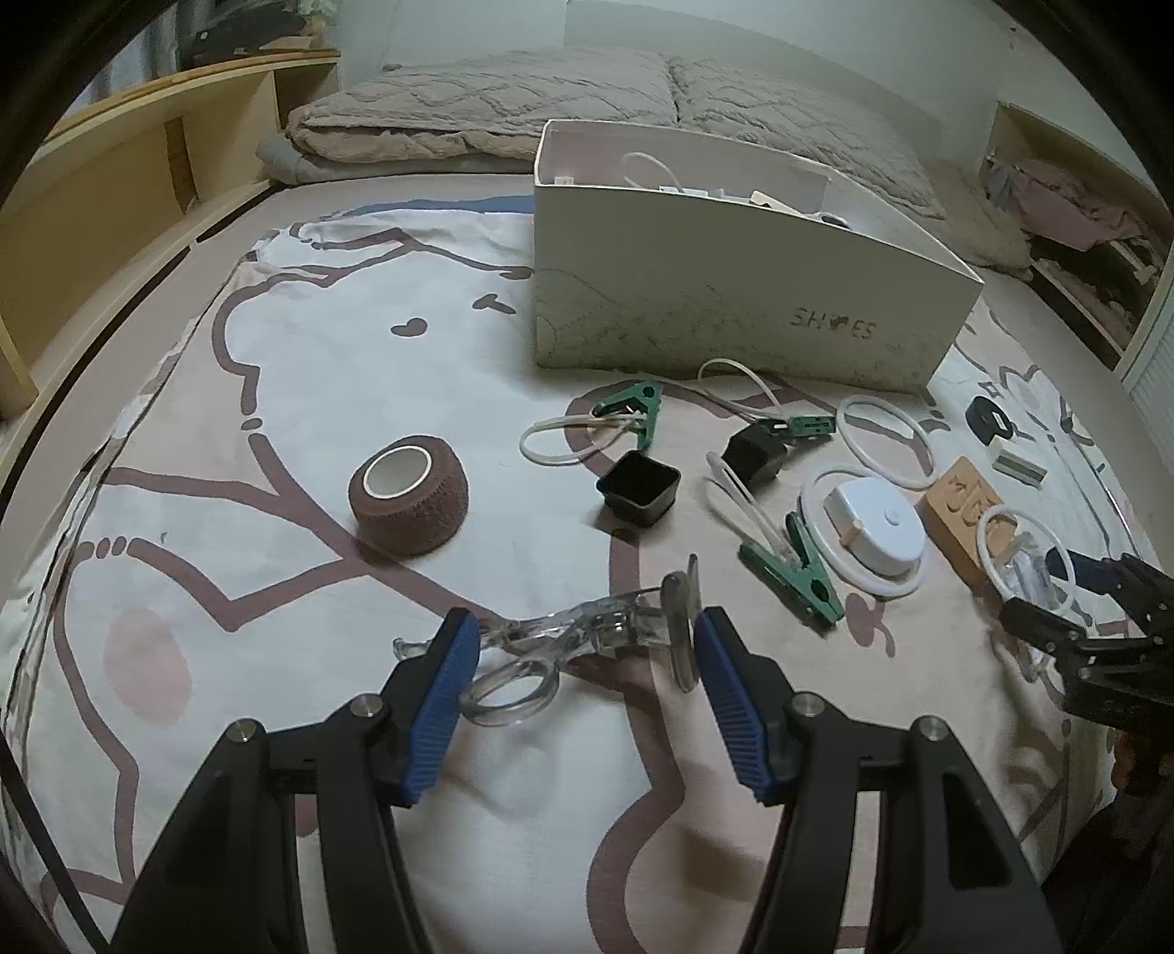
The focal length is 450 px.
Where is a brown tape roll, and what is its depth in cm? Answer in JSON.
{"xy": [409, 494], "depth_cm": 15.5}
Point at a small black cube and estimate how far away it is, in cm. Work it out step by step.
Position in the image: (637, 488)
Endpoints: (616, 461), (666, 511)
Size in pixels = sqrt((666 - 616)**2 + (511 - 461)**2) = 71 px
Actual size ~ 2.8 cm
Depth = focal length * actual size / size in pixels = 450 * 2.8 / 71 = 17.7 cm
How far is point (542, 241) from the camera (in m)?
0.192
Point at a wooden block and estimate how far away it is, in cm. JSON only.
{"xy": [952, 508], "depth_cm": 18.6}
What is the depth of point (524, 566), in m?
0.170
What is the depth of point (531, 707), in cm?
12.7
